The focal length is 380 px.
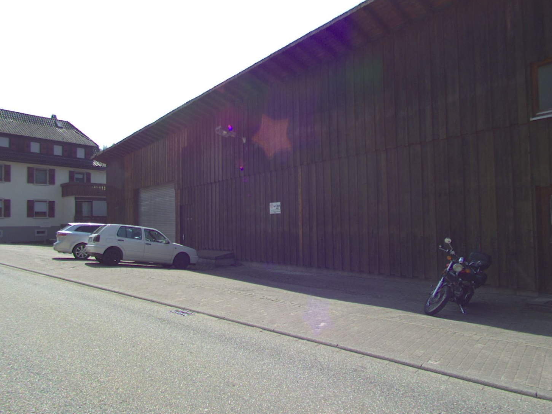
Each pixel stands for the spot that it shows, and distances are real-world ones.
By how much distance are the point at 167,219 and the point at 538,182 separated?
1747cm

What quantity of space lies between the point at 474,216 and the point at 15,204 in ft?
118

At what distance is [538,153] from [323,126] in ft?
18.6

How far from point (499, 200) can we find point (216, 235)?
11.2 m

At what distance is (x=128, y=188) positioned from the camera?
82.5 feet

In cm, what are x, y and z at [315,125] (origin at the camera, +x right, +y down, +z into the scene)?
(123, -251, 1220)

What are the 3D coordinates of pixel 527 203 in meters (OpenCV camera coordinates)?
(4.97, -0.08, 7.91)

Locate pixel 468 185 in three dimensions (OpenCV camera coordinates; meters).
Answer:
(4.27, -0.46, 8.78)

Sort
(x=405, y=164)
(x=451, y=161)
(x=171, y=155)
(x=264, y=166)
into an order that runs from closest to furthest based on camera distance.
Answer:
(x=451, y=161) < (x=405, y=164) < (x=264, y=166) < (x=171, y=155)

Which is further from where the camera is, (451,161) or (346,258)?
(346,258)

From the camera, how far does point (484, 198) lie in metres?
8.55

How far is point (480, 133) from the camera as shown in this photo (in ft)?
28.2

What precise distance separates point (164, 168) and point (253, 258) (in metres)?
8.97

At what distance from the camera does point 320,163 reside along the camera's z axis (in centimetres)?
1209

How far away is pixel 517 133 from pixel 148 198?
787 inches

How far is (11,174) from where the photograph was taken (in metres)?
31.9

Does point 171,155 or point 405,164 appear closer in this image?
point 405,164

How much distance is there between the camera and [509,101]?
8215mm

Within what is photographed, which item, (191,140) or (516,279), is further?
(191,140)

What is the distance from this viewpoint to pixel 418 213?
9.66 m

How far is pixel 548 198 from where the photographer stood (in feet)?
25.7

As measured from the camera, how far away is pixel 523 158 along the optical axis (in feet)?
26.3

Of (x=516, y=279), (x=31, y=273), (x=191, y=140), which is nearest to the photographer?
(x=516, y=279)
